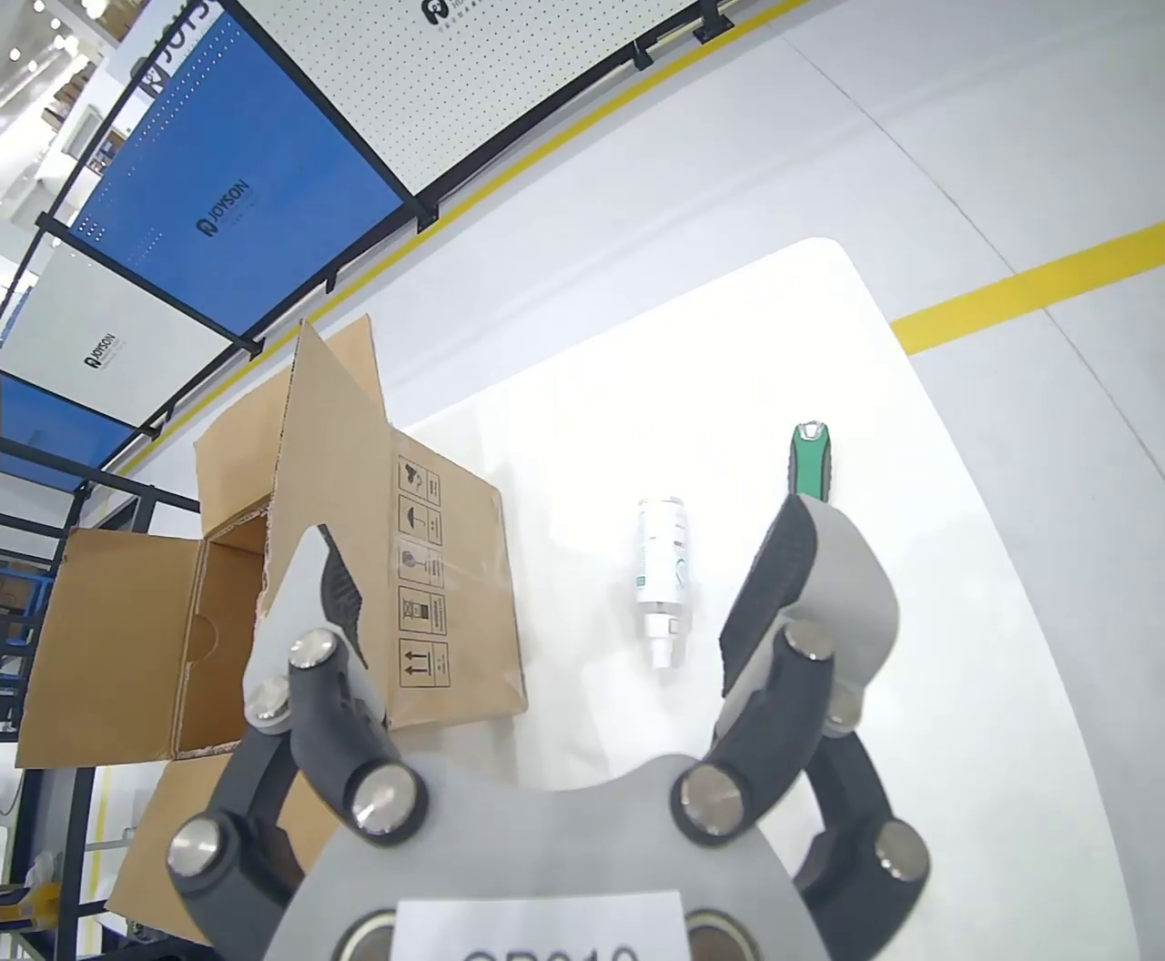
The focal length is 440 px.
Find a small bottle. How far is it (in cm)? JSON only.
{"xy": [661, 585], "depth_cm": 33.6}
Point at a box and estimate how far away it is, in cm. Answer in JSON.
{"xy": [151, 615], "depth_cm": 42.6}
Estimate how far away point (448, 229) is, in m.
2.16
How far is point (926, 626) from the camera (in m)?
0.28
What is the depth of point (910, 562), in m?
0.29
